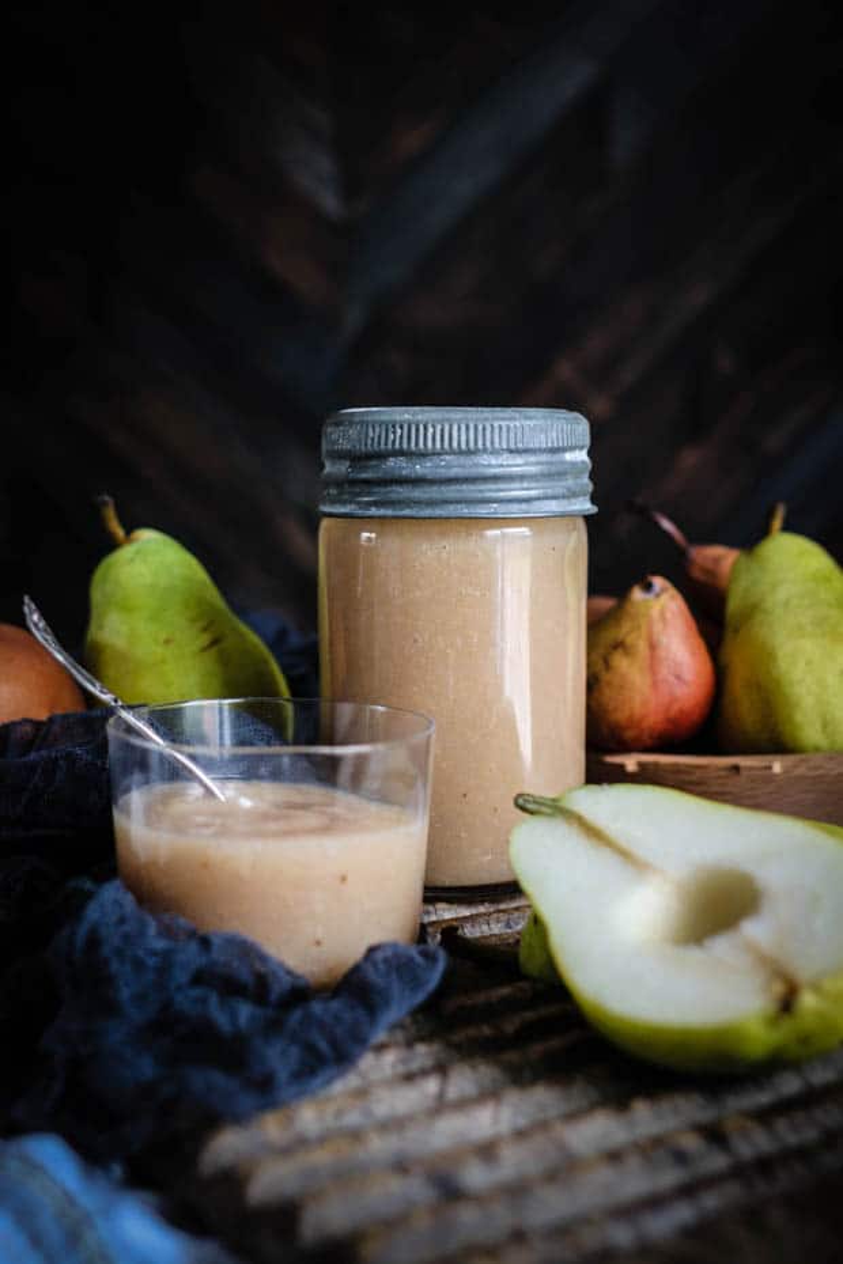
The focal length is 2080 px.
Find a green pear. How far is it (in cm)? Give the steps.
Position in the image: (169, 628)
Edge pixels: (101, 563), (286, 696)
Apparent size = sqrt((286 - 101)**2 + (696 - 563)**2) = 228 px
Physical size ~ 7.3 cm
Depth = focal length * physical size / apparent size = 2080 * 7.3 / 228 = 66.6 cm
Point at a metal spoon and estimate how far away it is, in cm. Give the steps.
Position in the image: (108, 695)
Edge pixels: (23, 613), (222, 798)
Apparent size = sqrt((222 - 23)**2 + (798 - 613)**2) = 272 px
Physical size ~ 7.1 cm
Depth = focal length * physical size / apparent size = 2080 * 7.1 / 272 = 54.3 cm
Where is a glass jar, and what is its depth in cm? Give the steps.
Position in the image: (462, 604)
Edge pixels: (434, 408), (495, 885)
Apparent size = sqrt((495 - 434)**2 + (885 - 408)**2) = 481 px
Physical size ~ 13.3 cm
Depth = focal length * physical size / apparent size = 2080 * 13.3 / 481 = 57.5 cm
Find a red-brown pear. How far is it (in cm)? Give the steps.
Position in the image: (647, 672)
Edge pixels: (637, 749), (660, 575)
Apparent size = sqrt((660 - 637)**2 + (749 - 575)**2) = 176 px
Physical size ~ 5.3 cm
Depth = focal length * physical size / apparent size = 2080 * 5.3 / 176 = 62.6 cm
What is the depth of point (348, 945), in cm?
50.6
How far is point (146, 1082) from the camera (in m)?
0.468
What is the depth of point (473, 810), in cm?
57.4
